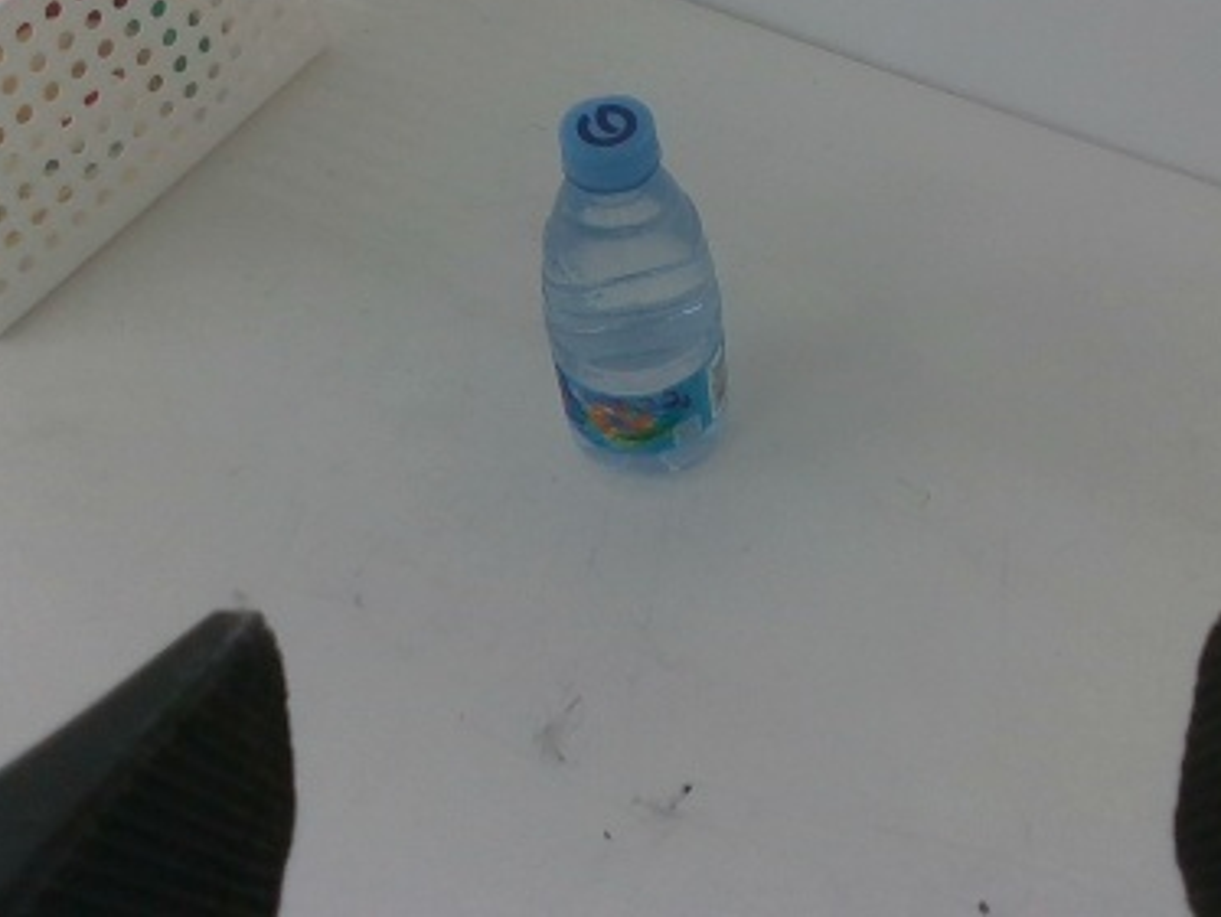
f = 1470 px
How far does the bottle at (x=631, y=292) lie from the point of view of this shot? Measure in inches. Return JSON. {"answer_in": 19.8}
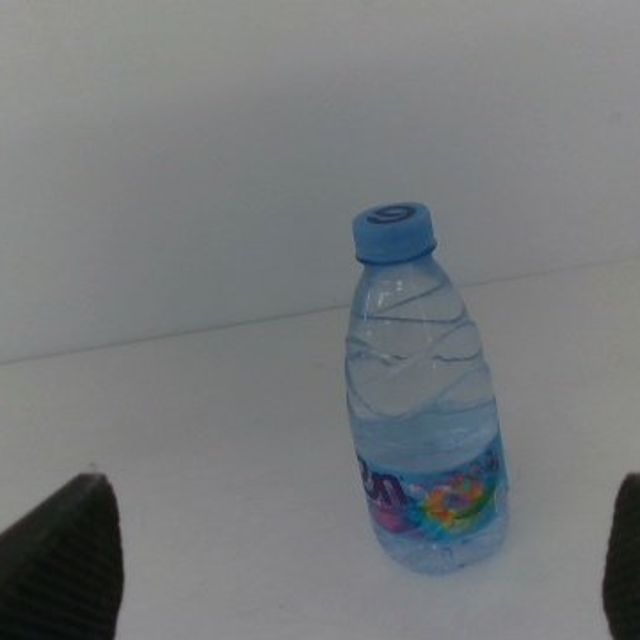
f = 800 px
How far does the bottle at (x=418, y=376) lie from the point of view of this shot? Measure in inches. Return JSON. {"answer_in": 13.0}
